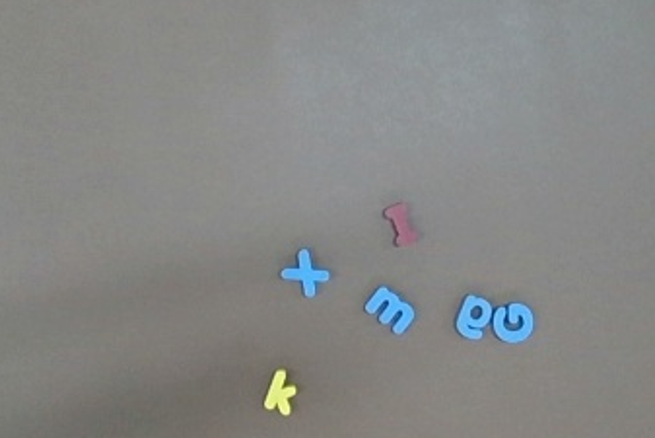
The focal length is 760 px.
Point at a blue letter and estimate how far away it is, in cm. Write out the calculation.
Location: (387, 302)
Edges: (371, 295), (409, 323)
Apparent size = √((409 - 371)² + (323 - 295)²) = 47 px
Actual size ≈ 3.7 cm
Distance from the camera = focal length · actual size / apparent size = 760 · 3.7 / 47 = 59.8 cm
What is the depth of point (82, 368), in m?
0.606
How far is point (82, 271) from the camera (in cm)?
59.7
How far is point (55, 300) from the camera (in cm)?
60.0
